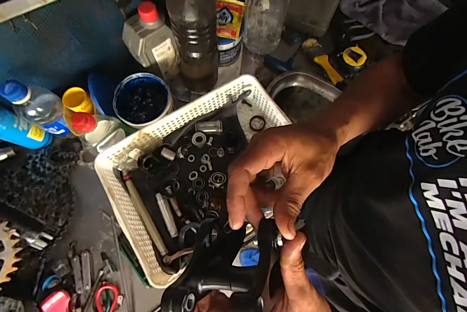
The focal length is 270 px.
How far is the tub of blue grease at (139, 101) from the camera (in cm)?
52.1
